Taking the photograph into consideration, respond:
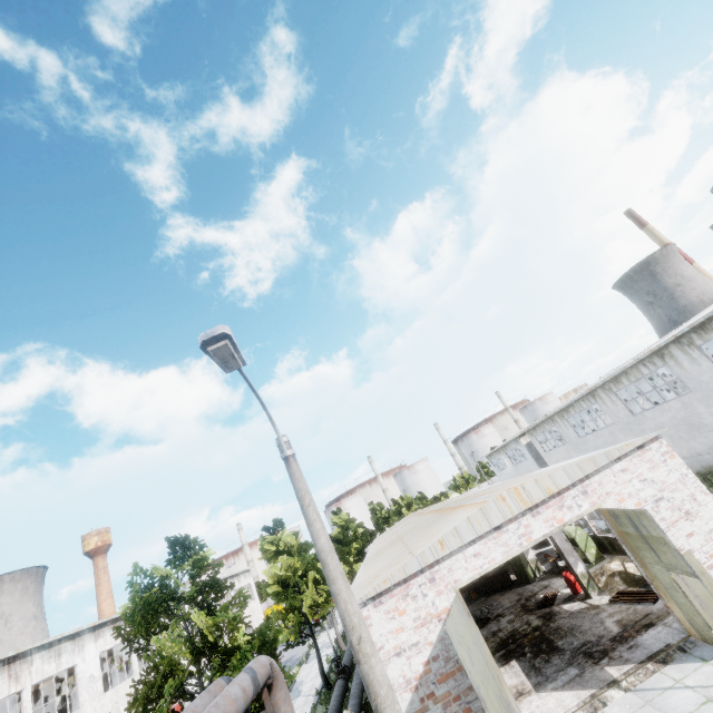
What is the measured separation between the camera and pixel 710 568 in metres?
11.1

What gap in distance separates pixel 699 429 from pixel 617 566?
1260cm

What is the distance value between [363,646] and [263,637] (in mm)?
8213

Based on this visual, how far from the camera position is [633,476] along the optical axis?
12375 millimetres

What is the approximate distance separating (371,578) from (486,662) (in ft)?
15.9

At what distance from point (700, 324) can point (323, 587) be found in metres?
26.1

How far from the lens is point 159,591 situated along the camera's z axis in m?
10.8

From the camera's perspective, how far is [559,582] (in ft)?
61.8

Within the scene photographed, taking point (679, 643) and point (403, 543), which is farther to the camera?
point (403, 543)

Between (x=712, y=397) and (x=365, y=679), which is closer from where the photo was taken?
(x=365, y=679)

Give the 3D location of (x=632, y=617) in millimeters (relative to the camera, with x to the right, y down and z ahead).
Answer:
(9879, 9361, 12773)

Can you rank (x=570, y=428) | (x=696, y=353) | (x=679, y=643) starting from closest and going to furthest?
(x=679, y=643) → (x=696, y=353) → (x=570, y=428)

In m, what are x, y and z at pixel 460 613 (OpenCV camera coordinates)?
(3.02, 7.45, 10.34)

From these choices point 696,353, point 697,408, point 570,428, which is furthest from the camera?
point 570,428

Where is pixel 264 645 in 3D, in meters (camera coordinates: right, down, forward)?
(-2.94, 9.26, 11.41)

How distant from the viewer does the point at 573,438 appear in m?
34.9

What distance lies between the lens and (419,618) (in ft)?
36.5

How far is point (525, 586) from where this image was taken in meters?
20.7

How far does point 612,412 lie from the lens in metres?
28.5

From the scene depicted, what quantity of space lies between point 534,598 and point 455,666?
1066 cm

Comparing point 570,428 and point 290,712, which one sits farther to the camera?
point 570,428

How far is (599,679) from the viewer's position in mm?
10742

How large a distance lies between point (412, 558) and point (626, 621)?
8.42 meters
